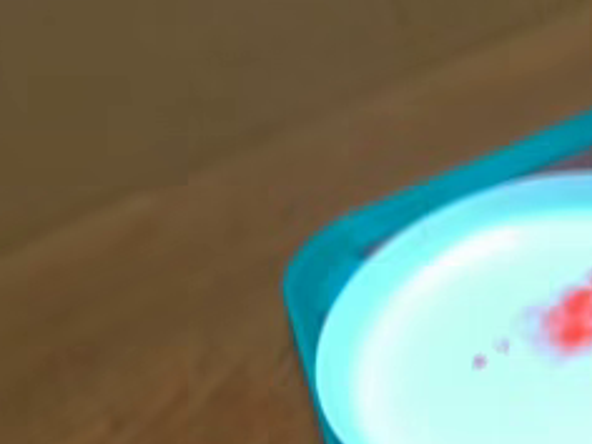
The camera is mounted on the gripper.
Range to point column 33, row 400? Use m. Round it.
0.45 m.

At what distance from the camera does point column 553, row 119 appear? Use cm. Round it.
49 cm.

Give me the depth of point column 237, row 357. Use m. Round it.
0.42 m.

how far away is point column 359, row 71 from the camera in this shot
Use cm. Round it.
62 cm.

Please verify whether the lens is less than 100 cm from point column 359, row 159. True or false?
True.

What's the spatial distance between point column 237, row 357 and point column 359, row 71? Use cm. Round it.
29 cm.

